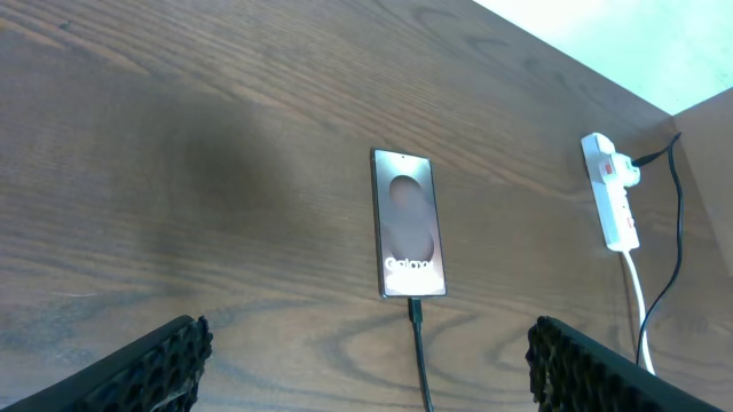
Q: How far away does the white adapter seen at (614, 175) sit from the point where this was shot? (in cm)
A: Close to 58.6 cm.
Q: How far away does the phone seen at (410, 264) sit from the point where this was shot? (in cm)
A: Close to 38.3 cm.
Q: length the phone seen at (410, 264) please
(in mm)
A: I'd guess 159 mm.
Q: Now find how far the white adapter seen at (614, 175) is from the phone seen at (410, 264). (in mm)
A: Around 416 mm.
